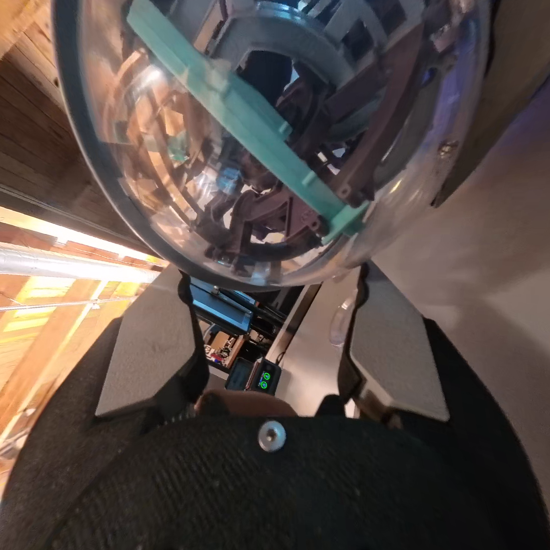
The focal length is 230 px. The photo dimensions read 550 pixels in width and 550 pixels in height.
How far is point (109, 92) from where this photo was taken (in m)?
0.08

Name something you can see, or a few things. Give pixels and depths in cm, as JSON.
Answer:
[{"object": "blue-grey box", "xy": [220, 309], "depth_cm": 73.9}, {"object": "maze ball", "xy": [238, 134], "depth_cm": 7.5}]

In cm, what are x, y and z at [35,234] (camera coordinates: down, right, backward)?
(-42.5, -250.9, -242.2)

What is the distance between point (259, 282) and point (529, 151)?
254 millimetres

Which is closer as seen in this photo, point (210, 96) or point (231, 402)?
point (210, 96)

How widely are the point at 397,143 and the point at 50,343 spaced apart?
5.18 meters

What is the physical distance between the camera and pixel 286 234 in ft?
0.30

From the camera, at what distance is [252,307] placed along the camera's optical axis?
799mm

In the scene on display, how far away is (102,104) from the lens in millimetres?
82

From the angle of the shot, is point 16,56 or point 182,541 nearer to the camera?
point 182,541

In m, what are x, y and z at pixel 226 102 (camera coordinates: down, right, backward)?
(-0.053, -0.015, -0.070)

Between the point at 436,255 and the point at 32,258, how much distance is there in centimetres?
293.9

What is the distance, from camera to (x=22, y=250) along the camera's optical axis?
76.86 inches

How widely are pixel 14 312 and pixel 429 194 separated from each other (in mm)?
3949

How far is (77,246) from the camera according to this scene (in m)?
3.12

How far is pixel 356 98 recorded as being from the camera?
0.07 m

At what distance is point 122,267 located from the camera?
3362 millimetres
